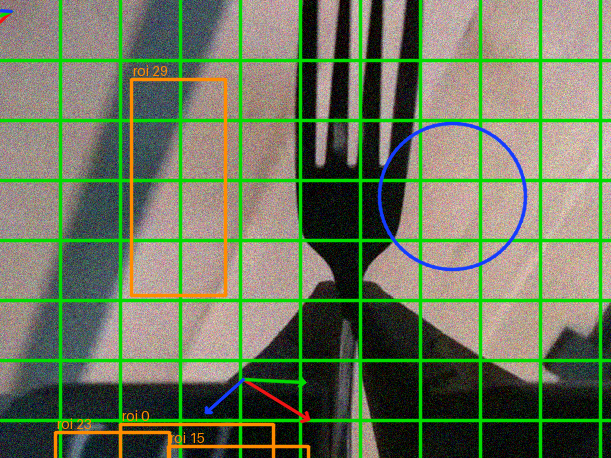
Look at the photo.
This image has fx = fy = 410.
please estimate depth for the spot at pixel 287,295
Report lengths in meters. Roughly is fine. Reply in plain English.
0.19 m from the camera.
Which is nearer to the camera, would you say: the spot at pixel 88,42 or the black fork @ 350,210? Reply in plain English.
Going with the black fork @ 350,210.
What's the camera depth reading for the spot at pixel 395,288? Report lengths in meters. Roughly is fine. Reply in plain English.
0.20 m.
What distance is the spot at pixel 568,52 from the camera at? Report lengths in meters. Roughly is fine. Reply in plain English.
0.18 m or so.
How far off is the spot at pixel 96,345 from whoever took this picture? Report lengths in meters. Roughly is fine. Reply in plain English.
Maybe 0.18 m.
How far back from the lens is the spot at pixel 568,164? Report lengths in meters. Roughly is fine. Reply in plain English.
Close to 0.20 m.
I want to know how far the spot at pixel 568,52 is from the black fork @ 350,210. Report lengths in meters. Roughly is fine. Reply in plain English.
About 0.16 m, straight-line.
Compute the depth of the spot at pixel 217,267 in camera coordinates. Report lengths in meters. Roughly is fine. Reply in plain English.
Looks like 0.18 m.
